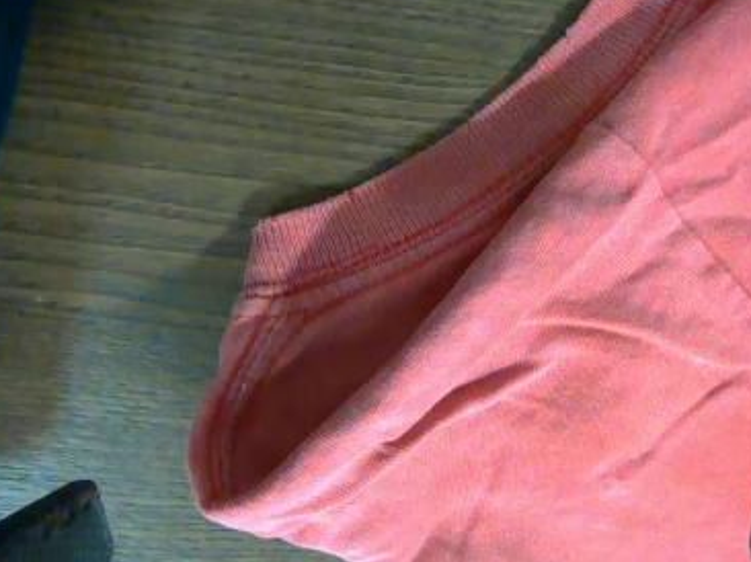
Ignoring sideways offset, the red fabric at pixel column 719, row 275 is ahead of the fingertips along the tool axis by 7.8 cm.
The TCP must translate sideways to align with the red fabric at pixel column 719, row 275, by 7.1 cm right.
